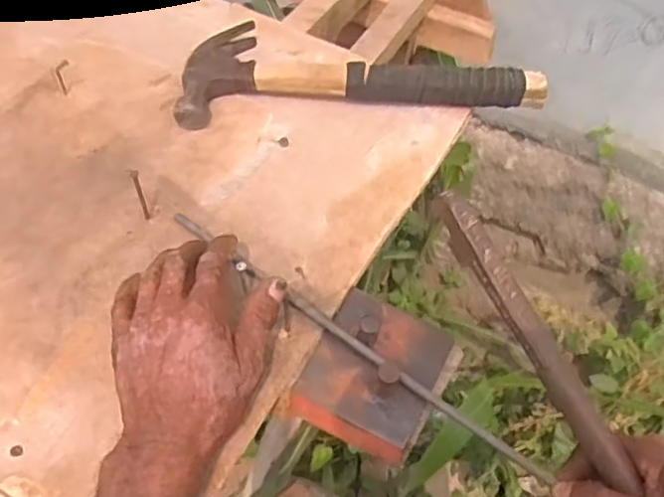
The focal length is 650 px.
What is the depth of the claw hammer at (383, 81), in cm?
62.2
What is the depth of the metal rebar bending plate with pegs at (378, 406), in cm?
47.8
